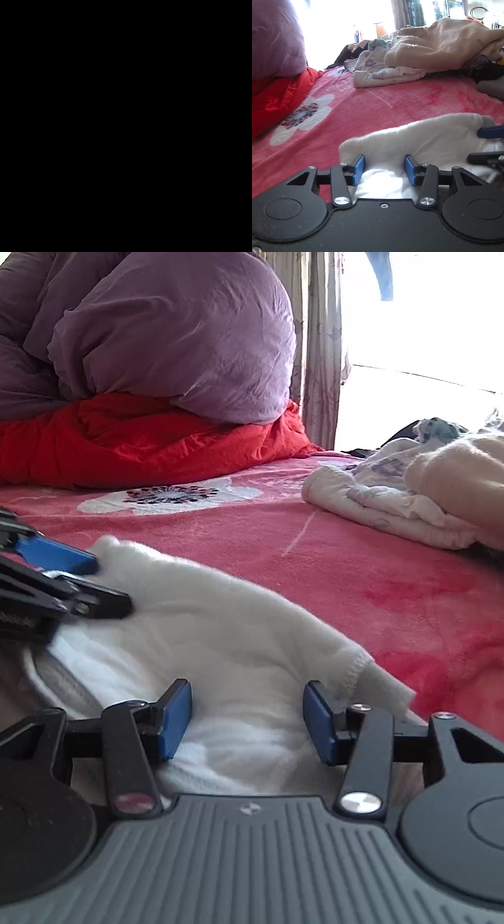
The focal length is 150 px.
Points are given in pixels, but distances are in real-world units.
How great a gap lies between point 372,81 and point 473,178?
38.1 centimetres

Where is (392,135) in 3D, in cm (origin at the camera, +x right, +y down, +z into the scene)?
(1.6, 1.0, 15.9)

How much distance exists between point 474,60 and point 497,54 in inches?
3.34

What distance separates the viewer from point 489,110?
244 mm

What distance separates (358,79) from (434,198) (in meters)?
0.402

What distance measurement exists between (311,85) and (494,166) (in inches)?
24.19

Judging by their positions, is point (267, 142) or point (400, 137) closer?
point (400, 137)

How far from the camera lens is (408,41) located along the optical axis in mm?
424

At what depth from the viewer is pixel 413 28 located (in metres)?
0.533

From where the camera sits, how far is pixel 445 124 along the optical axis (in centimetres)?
16.3

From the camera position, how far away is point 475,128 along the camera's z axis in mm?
172

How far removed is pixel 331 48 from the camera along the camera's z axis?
108.57 inches

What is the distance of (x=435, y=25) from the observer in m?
0.454

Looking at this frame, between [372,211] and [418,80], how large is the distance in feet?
1.345

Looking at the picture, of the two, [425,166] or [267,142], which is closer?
[425,166]

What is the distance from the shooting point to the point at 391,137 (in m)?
0.158

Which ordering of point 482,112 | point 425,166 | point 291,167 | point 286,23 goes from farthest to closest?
1. point 286,23
2. point 482,112
3. point 291,167
4. point 425,166

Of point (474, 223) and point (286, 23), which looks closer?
point (474, 223)

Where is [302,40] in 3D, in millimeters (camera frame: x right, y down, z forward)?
(-307, -336, 442)

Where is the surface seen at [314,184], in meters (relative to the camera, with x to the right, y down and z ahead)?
(-0.039, 0.036, 0.077)

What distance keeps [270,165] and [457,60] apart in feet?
1.655

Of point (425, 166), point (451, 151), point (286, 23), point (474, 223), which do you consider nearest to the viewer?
point (474, 223)

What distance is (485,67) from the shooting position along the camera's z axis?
321 mm
